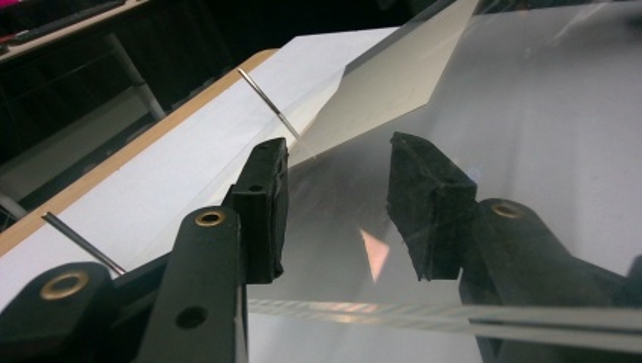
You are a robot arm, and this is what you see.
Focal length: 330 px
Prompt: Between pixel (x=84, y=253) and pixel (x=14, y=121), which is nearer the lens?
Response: Pixel (x=84, y=253).

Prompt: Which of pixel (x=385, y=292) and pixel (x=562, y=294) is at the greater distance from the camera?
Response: Pixel (x=385, y=292).

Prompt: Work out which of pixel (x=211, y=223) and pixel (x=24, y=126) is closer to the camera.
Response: Pixel (x=211, y=223).

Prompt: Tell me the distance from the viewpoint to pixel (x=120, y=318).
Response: 63 mm.

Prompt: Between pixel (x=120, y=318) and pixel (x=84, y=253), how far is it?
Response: 279 mm.

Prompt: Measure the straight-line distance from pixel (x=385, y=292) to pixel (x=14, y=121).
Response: 2061 mm.

